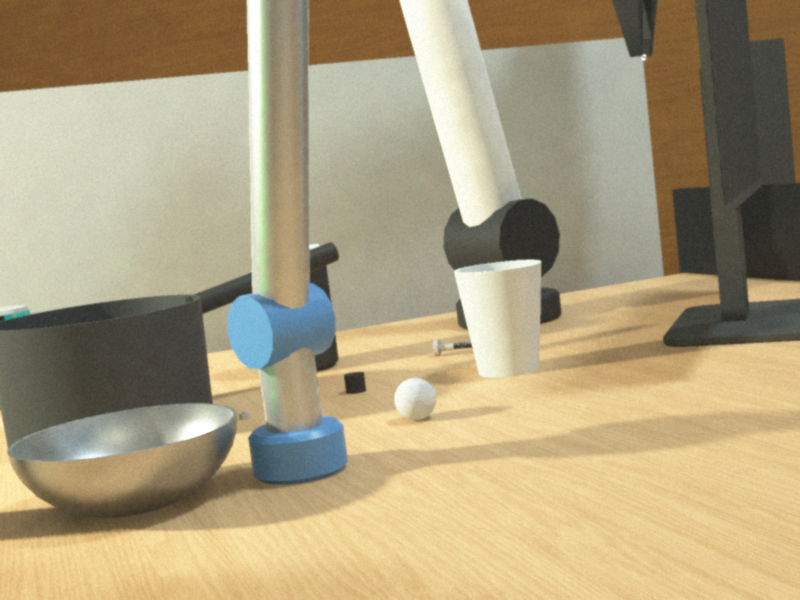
Prompt: How far off is the cup at <503, 315> from whoever took this picture (meters)? Tell me briefly.
Response: Roughly 1.091 m.

Prompt: Between the ball at <415, 399> and the bowl at <129, 472>, what's the distance (meters)? Tell me briefly.
Response: approx 0.287 m

Prompt: If you measured straight from the cup at <503, 315> to the spot at pixel <755, 315> with a ruler, what would you get (meters)? Tell me briefly.
Response: It comes to 0.317 m.

Prompt: What's the camera depth reading for the bowl at <129, 472> (meters)? Tell me briefly.
Response: Its depth is about 0.733 m.

Prompt: How far is the cap at <355, 382> from where the picture was taken (meters)? Tell me briefly.
Response: The cap at <355, 382> sits about 1.114 m away.

Prompt: Checking: how far is the spot at pixel <22, 78> from my camera right now (meters)? Tell me briefly.
Response: Somewhere near 4.700 m.

